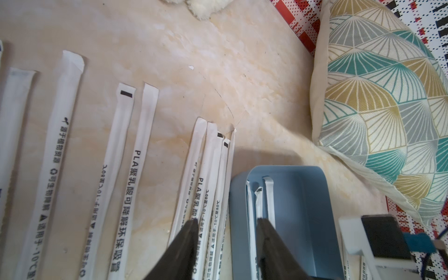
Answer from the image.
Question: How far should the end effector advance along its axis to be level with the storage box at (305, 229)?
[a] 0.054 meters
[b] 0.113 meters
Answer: b

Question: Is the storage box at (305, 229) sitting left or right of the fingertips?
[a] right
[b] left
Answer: a

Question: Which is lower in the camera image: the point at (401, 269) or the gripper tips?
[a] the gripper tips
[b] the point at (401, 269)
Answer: b

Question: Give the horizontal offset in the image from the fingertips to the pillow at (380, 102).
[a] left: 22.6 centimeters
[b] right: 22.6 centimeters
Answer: b

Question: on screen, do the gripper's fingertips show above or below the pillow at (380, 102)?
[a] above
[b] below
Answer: b

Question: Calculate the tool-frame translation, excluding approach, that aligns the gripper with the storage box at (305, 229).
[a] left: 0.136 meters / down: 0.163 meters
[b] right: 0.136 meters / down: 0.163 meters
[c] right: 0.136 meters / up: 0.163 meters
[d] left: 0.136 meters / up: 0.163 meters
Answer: b

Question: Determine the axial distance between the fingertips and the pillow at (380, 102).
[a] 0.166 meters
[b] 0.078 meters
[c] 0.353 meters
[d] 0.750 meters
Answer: a

